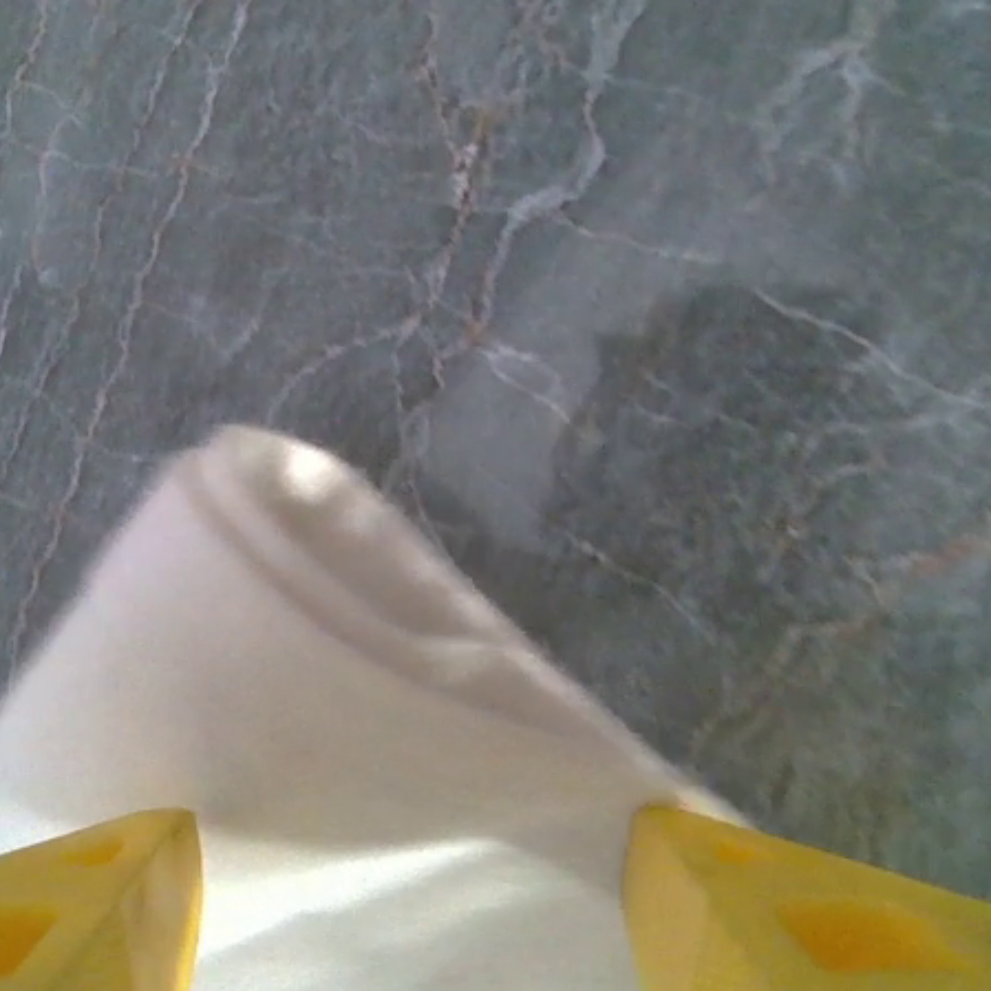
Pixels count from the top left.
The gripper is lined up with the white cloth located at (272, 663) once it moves 18 millimeters left and 7 millimeters up.
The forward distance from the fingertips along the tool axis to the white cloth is 24 millimeters.
